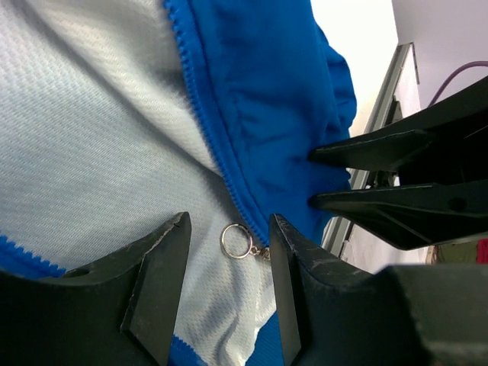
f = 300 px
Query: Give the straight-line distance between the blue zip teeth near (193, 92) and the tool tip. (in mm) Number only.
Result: 62
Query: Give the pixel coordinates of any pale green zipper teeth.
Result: Pale green zipper teeth not found
